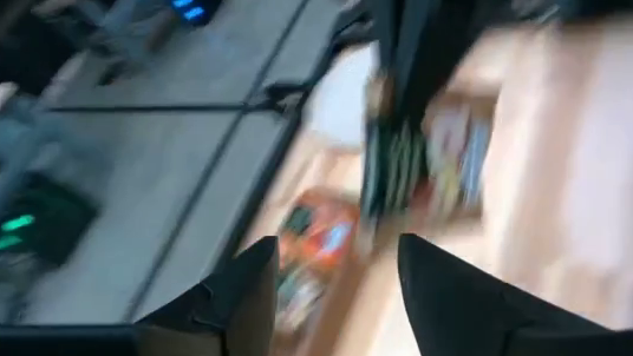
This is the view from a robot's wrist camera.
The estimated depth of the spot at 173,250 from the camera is 2026mm.
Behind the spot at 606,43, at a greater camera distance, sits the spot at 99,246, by 1990mm.
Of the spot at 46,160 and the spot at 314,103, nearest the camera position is the spot at 314,103.
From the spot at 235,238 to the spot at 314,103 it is 241mm.
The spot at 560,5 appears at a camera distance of 449mm.
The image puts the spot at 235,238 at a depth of 527mm.
